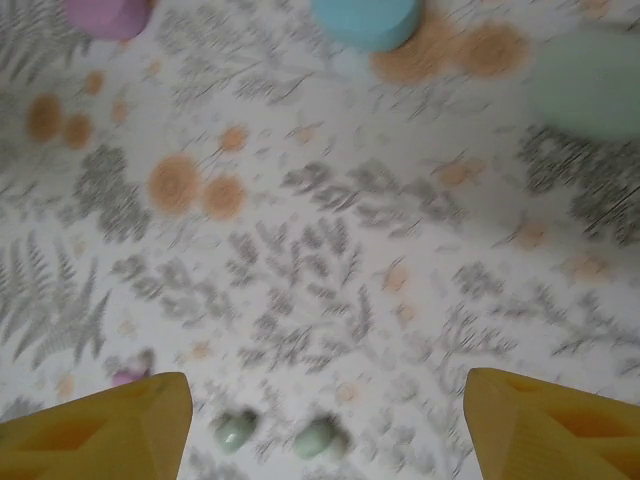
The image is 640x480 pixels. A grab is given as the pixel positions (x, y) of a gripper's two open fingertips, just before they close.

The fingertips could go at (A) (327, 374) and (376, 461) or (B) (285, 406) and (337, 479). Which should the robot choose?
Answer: B

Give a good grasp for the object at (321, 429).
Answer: [[297, 409], [333, 468]]

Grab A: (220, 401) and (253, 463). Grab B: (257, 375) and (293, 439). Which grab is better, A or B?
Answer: A

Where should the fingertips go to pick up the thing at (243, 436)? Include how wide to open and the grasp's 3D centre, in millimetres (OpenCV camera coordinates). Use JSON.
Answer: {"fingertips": [[222, 402], [254, 461]], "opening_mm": 38, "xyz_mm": [-50, 113, 229]}

